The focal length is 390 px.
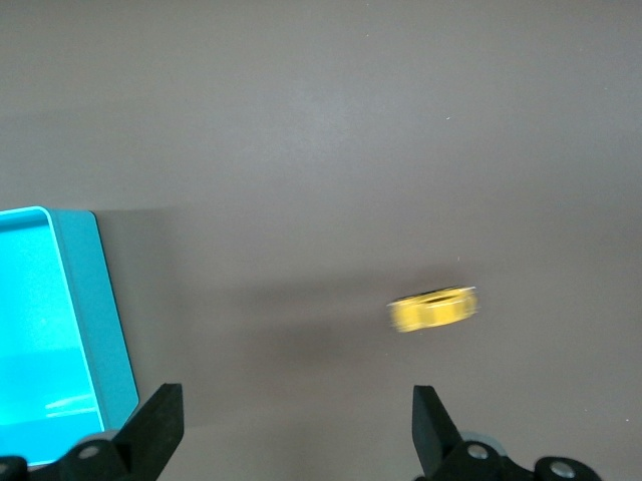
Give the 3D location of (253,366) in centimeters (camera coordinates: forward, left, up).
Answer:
(58.1, 10.6, -18.2)

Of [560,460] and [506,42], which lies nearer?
[560,460]

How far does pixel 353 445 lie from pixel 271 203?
391 mm

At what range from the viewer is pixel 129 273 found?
56.2 centimetres

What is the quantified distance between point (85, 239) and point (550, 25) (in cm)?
67.7

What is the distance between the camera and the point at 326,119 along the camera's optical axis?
52.6 centimetres

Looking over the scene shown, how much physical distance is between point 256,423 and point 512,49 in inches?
25.41

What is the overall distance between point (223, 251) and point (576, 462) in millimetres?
506

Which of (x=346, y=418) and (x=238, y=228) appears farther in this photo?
(x=346, y=418)

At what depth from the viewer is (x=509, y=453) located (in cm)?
59.8

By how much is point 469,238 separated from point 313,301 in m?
0.240

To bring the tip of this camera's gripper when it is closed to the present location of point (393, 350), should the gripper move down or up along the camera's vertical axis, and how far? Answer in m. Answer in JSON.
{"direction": "down", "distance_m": 0.094}

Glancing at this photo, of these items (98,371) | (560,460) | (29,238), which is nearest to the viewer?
(560,460)

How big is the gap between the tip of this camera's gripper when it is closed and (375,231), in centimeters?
40.1

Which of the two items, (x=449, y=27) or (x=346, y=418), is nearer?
(x=449, y=27)

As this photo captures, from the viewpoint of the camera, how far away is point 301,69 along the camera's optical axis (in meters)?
0.517

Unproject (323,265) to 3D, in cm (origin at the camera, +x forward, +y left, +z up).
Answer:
(55.6, 0.1, -2.9)

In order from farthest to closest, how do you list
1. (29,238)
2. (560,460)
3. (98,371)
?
(29,238) → (98,371) → (560,460)

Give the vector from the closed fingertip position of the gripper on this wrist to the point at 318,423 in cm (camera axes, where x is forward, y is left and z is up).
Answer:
(42.9, -0.2, -21.2)

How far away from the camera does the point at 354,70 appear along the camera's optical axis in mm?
516

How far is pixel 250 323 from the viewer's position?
0.571 metres

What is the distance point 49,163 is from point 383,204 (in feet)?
1.546

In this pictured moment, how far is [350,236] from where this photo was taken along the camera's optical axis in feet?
1.805

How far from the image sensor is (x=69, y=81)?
0.523 m

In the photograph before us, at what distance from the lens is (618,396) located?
1.908ft

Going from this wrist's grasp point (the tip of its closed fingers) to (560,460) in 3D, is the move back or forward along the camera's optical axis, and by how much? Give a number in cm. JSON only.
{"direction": "back", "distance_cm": 6.8}

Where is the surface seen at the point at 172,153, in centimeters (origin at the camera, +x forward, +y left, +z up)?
(53.6, 21.0, 12.6)
